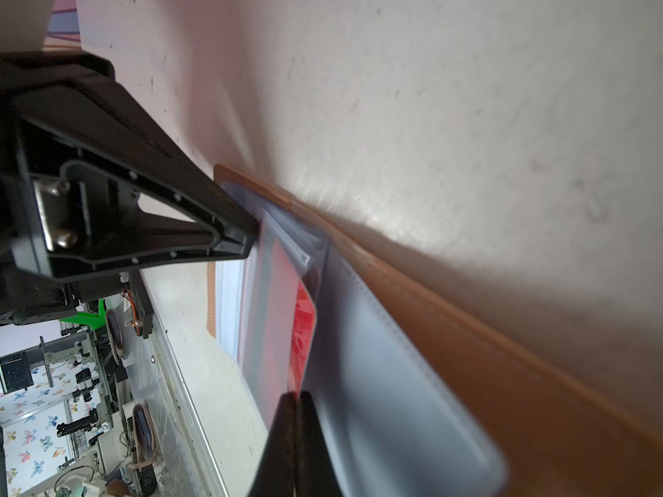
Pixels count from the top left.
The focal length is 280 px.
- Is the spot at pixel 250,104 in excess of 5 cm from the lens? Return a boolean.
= true
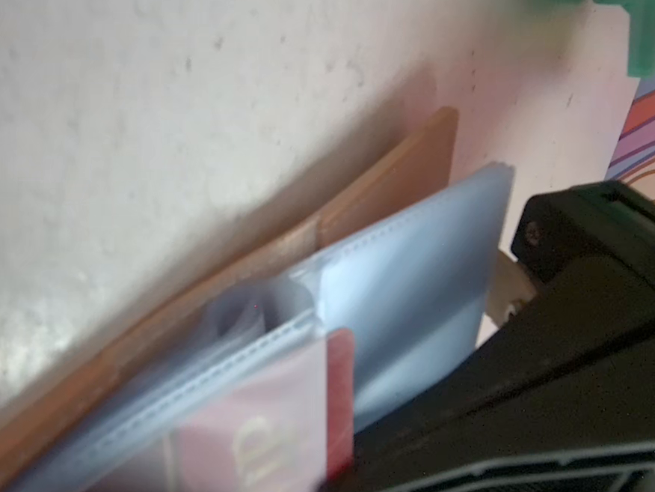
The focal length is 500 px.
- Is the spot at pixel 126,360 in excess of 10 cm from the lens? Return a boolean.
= false
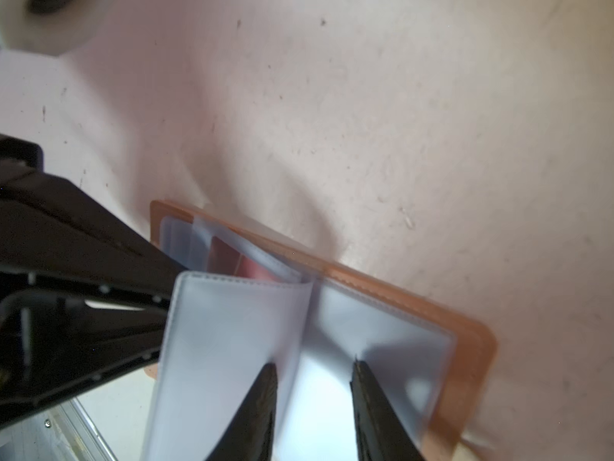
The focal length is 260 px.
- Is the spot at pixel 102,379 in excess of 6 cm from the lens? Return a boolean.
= true
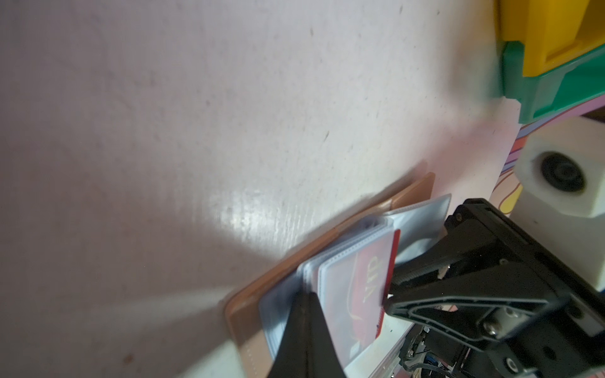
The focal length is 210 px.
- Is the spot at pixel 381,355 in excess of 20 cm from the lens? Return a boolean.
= true
